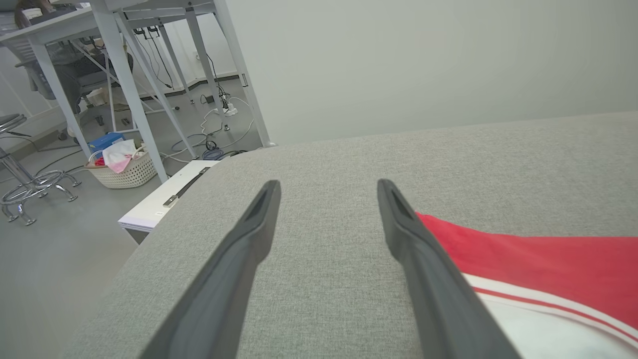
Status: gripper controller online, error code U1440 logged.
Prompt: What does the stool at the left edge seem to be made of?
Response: The stool's legs and ring look like shiny, chrome-like metal.

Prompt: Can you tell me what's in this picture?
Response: Two dark gripper fingers reach over a grey surface with a red and white cloth-like item on the right, while a stool, a white-legged table, a basket and some cables appear in the background.

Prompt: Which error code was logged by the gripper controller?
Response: The logged error code is U1440.

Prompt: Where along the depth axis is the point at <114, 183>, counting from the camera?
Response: Close to 1218 mm.

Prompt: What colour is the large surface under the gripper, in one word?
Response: Grey

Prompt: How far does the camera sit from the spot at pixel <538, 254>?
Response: 199 mm or so.

